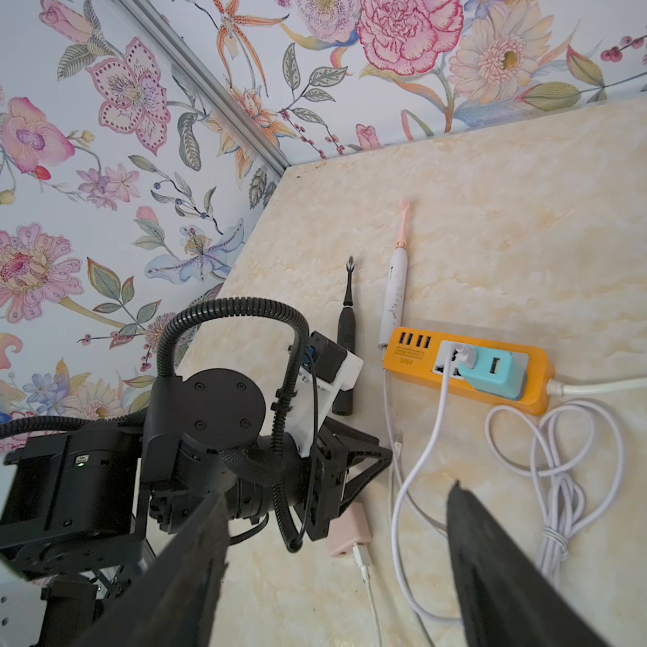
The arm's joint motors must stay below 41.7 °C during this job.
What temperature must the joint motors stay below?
41.7 °C
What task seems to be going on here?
Handling chargers and cables with a robot
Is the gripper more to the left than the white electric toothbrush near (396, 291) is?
yes
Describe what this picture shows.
A black robot arm reaches over a cream marbled surface with two toothbrushes, an orange power strip, a pink charger and white cables, beside flowery wallpaper.
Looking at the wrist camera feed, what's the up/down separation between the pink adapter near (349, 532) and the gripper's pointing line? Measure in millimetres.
down 250 millimeters
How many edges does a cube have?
12 edges
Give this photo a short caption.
Robot arm among chargers and toothbrushes
